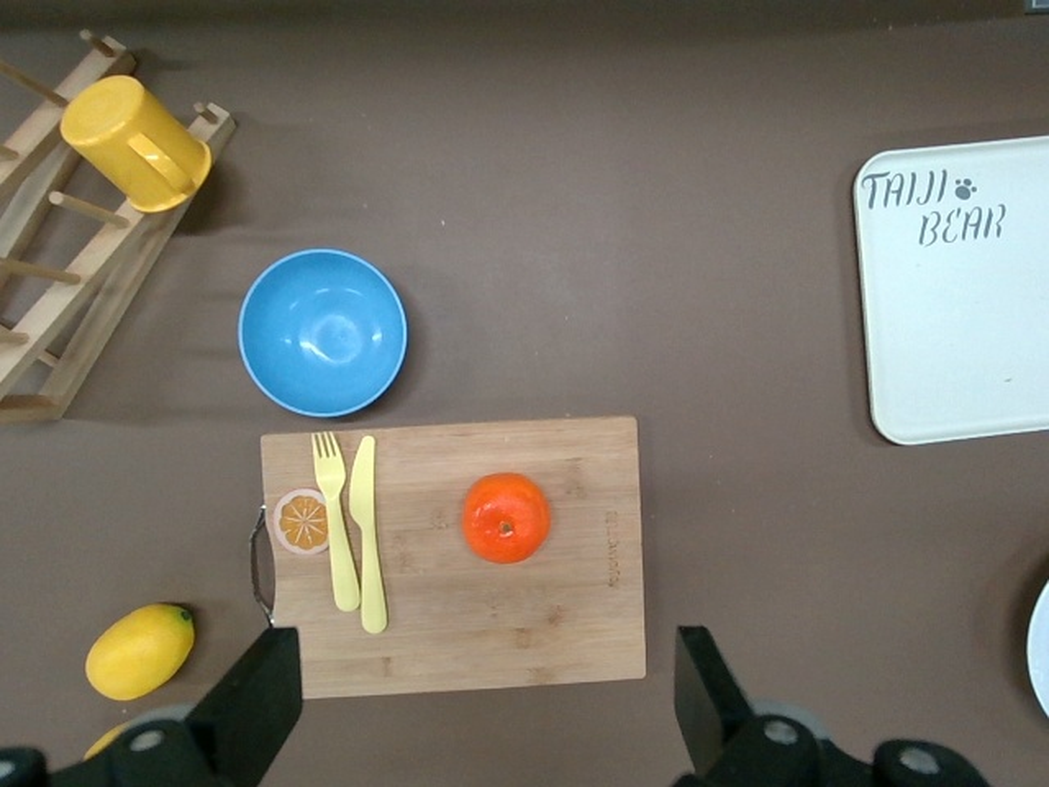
Which is narrower in reality: the orange at 504,509 or the plate at 322,332?
Answer: the orange
Going by the photo, to move the plate at 322,332 to where the orange at 504,509 is, would you go right or left?
Answer: right
Keeping the cutting board at 554,615 where it is, which way must the plate at 322,332 be moved to reach it, right or left?
Answer: right
